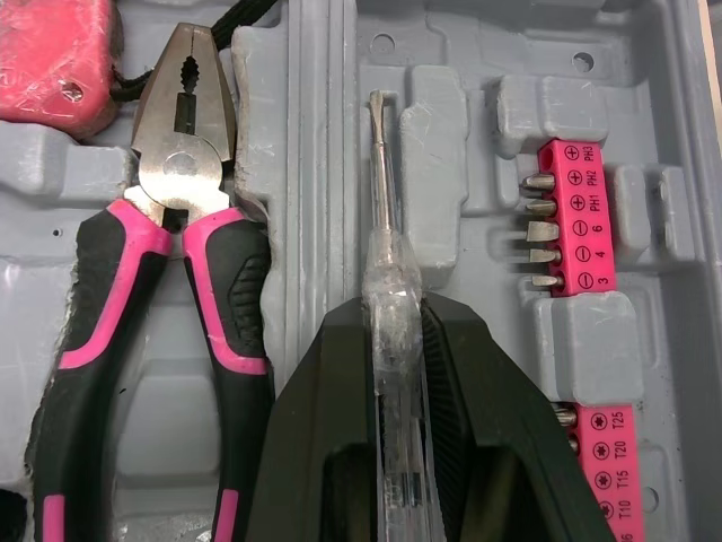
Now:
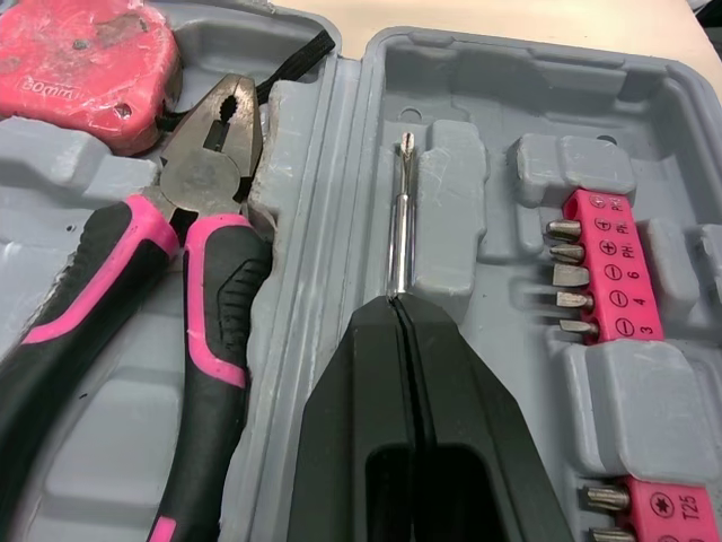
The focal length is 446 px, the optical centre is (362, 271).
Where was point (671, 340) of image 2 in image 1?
[621, 278]
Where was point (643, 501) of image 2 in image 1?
[586, 421]
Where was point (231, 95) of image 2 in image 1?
[189, 56]
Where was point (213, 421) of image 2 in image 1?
[250, 409]
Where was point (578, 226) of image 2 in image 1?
[552, 180]
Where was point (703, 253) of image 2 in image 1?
[659, 197]
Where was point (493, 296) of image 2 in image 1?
[473, 252]
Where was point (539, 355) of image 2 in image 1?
[513, 303]
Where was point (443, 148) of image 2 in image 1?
[424, 104]
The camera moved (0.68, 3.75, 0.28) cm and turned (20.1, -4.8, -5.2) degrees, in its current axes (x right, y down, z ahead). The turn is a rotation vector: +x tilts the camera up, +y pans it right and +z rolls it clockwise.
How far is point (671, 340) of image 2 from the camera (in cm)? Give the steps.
In image 1: (621, 278)
Lens distortion: small
Corrected for the turn = (621, 278) rotated by (-20.1, 4.8, 5.2) degrees = (689, 477)
Shift in y = 477 - 340 = 137 px
Pixels from centre = 477 - 271 = 206 px
Depth = (focal length * move down - pixels from centre * move ahead) / shift = (446 * 3.75 - 206 * 0.28) / 137 = (1672.5 - 57.68) / 137 = 1614.82 / 137 = 11.8 cm
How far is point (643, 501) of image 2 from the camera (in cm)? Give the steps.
In image 1: (586, 421)
Lens distortion: small
Corrected for the turn = (586, 421) rotated by (-20.1, 4.8, 5.2) degrees = (668, 674)
Shift in y = 674 - 501 = 173 px
Pixels from centre = 674 - 271 = 403 px
Depth = (focal length * move down - pixels from centre * move ahead) / shift = (446 * 3.75 - 403 * 0.28) / 173 = (1672.5 - 112.84) / 173 = 1559.66 / 173 = 9.0 cm
